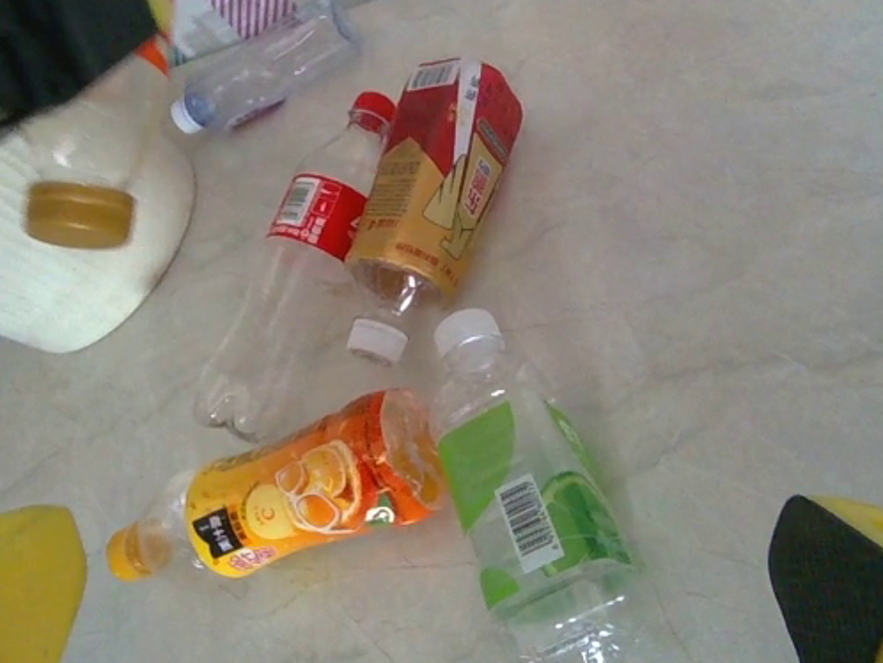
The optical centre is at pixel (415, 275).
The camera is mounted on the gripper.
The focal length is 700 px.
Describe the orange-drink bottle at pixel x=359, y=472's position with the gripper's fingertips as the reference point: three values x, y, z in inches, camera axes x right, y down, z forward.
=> -1.1, 2.1, 8.7
